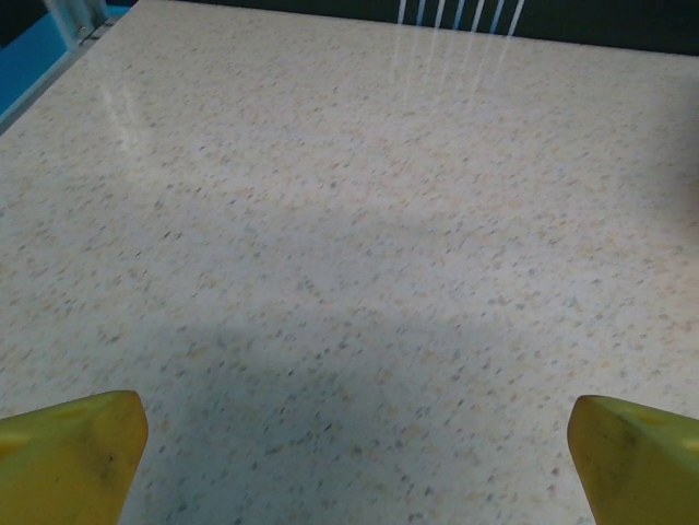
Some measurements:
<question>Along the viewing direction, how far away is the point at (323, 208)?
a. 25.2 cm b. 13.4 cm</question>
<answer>a</answer>
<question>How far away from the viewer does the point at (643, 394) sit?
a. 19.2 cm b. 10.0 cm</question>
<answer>a</answer>
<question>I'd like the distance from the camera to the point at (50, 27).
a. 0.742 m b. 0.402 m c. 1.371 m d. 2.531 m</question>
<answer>b</answer>
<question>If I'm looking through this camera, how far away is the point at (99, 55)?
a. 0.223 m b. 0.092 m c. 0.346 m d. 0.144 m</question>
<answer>c</answer>
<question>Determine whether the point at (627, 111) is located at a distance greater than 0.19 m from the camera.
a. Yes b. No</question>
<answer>a</answer>
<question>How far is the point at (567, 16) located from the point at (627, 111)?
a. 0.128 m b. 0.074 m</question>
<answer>a</answer>
